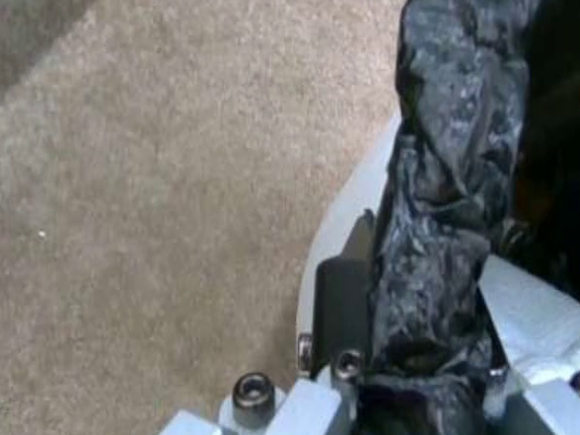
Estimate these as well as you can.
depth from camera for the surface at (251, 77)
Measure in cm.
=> about 47 cm
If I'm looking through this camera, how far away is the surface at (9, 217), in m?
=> about 0.39 m
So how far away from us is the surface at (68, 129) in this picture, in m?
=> about 0.42 m
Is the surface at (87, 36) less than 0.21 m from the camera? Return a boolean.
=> false
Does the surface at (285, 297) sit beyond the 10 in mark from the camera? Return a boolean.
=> true
